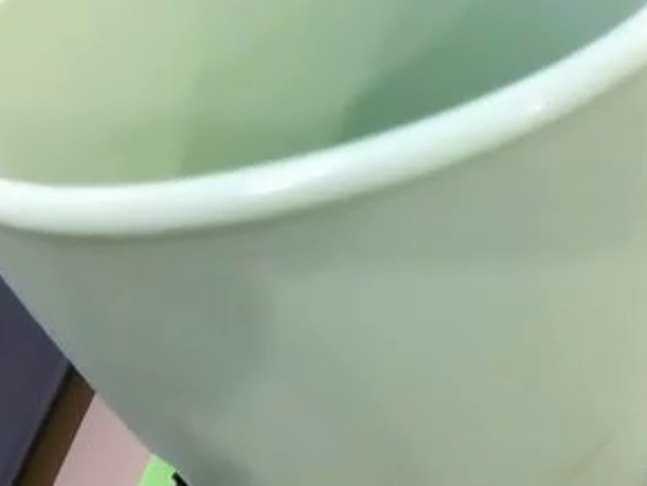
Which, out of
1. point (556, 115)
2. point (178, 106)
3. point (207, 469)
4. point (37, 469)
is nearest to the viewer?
point (556, 115)

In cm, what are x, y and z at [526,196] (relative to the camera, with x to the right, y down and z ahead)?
(1.4, -0.3, 5.5)

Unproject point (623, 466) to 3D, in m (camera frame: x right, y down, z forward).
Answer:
(0.035, 0.027, 0.089)

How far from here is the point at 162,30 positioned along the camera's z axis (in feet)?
0.338

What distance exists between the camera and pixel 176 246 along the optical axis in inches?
2.22

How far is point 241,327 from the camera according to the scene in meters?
0.061

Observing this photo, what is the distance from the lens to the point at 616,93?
53mm

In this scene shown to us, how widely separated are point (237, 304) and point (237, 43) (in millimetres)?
60

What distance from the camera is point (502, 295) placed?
0.199 feet

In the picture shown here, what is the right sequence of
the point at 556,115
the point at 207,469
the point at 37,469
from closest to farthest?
the point at 556,115 → the point at 207,469 → the point at 37,469

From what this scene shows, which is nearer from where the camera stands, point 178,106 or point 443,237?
point 443,237

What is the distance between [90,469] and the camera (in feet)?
0.787

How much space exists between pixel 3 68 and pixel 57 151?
12 mm

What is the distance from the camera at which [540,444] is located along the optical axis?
7.5 centimetres

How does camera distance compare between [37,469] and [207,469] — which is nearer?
[207,469]

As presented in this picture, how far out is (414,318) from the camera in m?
0.060

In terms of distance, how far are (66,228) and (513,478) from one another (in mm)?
49

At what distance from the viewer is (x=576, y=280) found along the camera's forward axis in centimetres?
6.2

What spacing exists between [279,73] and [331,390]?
0.200 ft

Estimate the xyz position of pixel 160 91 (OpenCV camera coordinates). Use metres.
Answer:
(-0.022, -0.020, 0.105)

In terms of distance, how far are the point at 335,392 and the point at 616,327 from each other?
0.026m

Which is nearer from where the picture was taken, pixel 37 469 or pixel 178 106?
pixel 178 106
